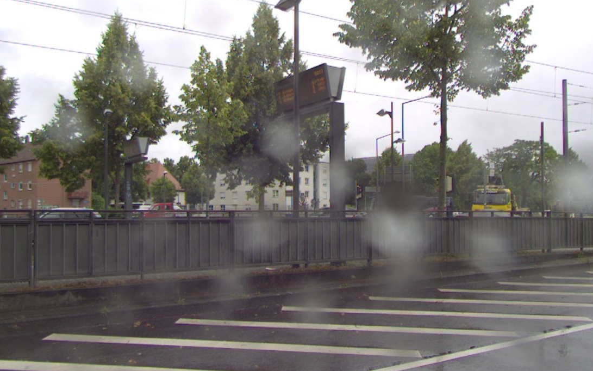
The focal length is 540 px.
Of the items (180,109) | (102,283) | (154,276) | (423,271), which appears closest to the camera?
(102,283)

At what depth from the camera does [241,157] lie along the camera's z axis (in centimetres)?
3415

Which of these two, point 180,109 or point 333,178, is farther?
point 180,109

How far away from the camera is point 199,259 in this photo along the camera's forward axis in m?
7.84

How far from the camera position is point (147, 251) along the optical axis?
24.2 ft

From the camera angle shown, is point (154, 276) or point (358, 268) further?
point (358, 268)

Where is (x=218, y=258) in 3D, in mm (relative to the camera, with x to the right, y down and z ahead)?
(-1195, 1066, 8011)

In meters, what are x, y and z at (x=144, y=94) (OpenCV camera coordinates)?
(-8.97, -5.12, 31.11)

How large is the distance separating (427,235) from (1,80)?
23949 mm

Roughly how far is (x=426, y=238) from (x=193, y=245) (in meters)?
5.03

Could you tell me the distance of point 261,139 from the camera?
35.6 meters

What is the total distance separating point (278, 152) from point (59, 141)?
13.7 m

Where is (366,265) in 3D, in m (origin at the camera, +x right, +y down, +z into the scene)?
(1.22, 1.37, 9.57)

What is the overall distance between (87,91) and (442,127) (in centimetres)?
2256

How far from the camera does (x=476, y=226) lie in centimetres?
1164

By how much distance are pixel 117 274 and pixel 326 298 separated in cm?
325

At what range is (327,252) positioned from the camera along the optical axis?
9241 millimetres

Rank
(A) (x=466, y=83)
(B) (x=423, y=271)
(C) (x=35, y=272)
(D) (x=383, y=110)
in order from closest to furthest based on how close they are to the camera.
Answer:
(C) (x=35, y=272) < (B) (x=423, y=271) < (A) (x=466, y=83) < (D) (x=383, y=110)

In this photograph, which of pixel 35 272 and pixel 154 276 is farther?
pixel 154 276

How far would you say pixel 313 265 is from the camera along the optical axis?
8884 millimetres

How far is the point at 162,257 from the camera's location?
297 inches

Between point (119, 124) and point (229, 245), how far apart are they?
22.9 metres

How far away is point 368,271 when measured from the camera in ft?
31.5
